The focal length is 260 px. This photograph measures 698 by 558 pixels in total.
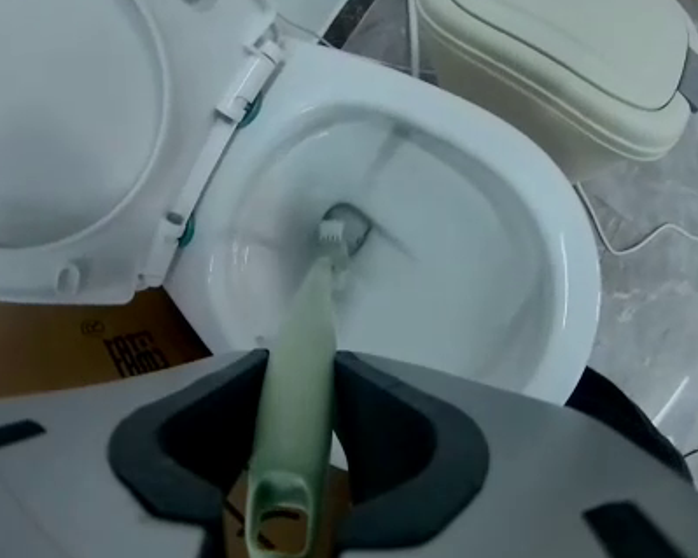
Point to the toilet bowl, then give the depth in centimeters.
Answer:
[544,235], 17.5 centimeters

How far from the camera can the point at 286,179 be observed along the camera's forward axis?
302 millimetres

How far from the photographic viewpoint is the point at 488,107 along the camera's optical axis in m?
0.235

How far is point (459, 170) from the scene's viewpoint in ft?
0.780

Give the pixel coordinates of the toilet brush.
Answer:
(310, 329)

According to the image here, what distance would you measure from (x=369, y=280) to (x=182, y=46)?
14.88 inches

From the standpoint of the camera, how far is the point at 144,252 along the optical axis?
0.237 metres

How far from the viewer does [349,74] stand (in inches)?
7.95

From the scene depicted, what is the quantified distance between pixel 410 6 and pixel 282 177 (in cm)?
64.9

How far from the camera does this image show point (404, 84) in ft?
0.620

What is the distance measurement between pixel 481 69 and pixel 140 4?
27.9 cm

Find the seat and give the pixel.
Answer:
(9,69)

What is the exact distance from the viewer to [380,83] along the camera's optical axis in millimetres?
195

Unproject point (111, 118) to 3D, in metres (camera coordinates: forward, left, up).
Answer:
(0.136, 0.193, 0.125)

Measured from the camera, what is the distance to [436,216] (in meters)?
0.310

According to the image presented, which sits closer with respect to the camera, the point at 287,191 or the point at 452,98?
the point at 452,98

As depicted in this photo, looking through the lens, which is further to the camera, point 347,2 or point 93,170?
point 347,2

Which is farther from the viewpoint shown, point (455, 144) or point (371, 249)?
point (371, 249)

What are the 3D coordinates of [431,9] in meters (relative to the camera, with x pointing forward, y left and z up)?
(0.163, -0.087, 0.236)

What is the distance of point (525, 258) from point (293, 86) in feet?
0.917
